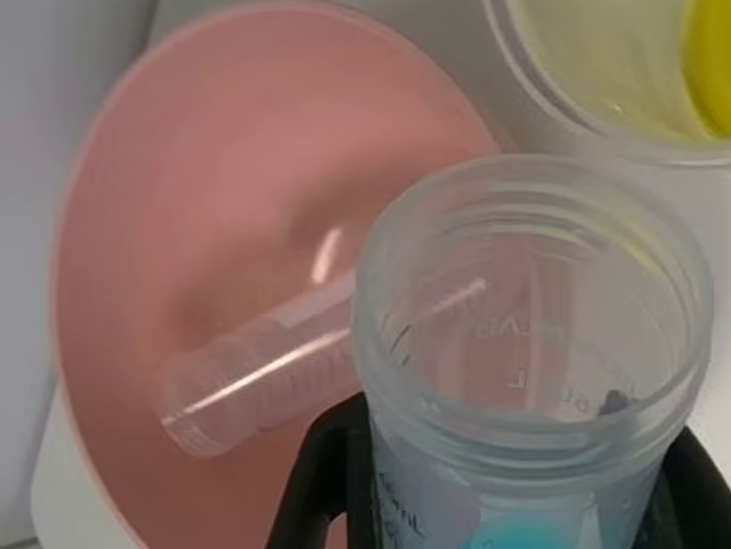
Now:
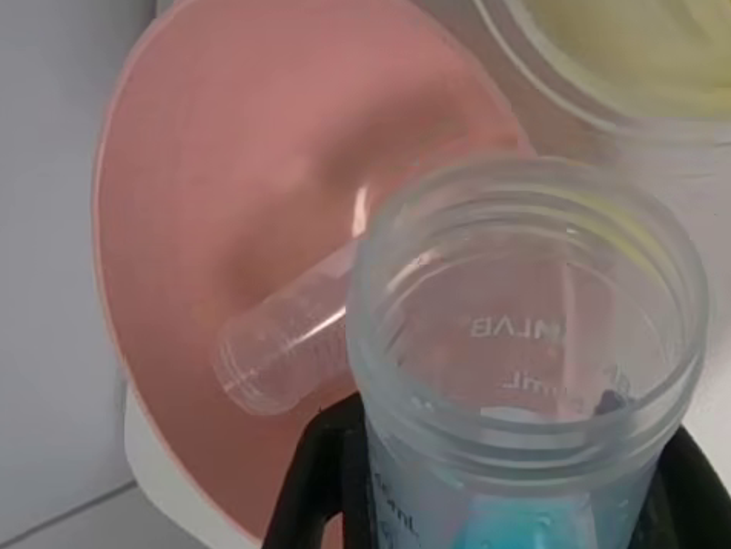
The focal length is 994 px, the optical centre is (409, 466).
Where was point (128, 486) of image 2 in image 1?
[27, 542]
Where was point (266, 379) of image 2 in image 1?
[206, 419]
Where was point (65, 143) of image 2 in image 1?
[29, 173]
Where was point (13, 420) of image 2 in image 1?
out of view
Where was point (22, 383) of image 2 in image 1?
out of view
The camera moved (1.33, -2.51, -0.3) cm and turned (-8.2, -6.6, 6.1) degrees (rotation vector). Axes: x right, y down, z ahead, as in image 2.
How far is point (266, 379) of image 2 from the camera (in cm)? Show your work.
Same point in image 1: (206, 419)
Lens distortion: small
Corrected for the turn = (206, 419) rotated by (8.2, 6.6, -6.1) degrees = (309, 293)
Disparity in y = 293 - 379 = -86 px
Pixels from centre = 293 - 466 = -173 px
Depth = (focal length * move down - pixels from centre * move ahead) / disparity = (994 * (-2.51) - (-173) * (-0.3)) / (-86) = (-2494.94 - 51.9) / (-86) = -2546.84 / (-86) = 29.6 cm
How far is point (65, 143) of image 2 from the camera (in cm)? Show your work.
Same point in image 1: (29, 173)
Lens distortion: small
Corrected for the turn = (29, 173) rotated by (8.2, 6.6, -6.1) degrees = (103, 63)
Disparity in y = 63 - 143 = -80 px
Pixels from centre = 63 - 466 = -403 px
Depth = (focal length * move down - pixels from centre * move ahead) / disparity = (994 * (-2.51) - (-403) * (-0.3)) / (-80) = (-2494.94 - 120.9) / (-80) = -2615.84 / (-80) = 32.7 cm
